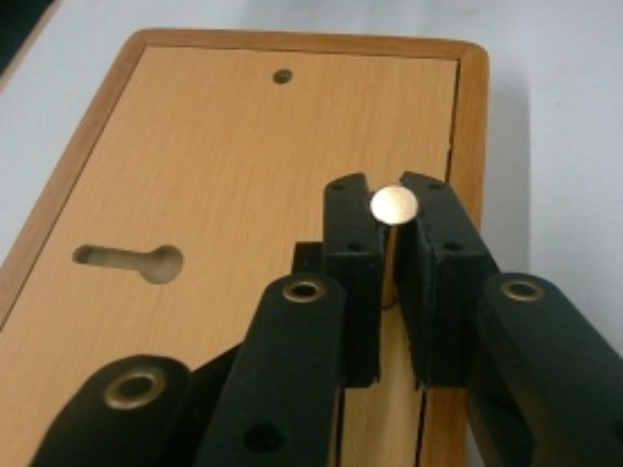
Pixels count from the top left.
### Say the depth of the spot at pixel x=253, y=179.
About 12.7 cm

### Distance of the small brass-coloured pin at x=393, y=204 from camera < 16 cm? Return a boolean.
True

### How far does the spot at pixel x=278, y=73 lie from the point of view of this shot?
About 15.0 cm

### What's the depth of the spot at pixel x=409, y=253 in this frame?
About 9.3 cm

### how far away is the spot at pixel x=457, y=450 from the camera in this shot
About 9.4 cm

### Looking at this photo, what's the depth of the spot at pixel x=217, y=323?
About 10.7 cm

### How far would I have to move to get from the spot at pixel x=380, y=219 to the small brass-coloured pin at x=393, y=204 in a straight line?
About 0.5 cm

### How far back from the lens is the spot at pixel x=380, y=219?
About 9.2 cm

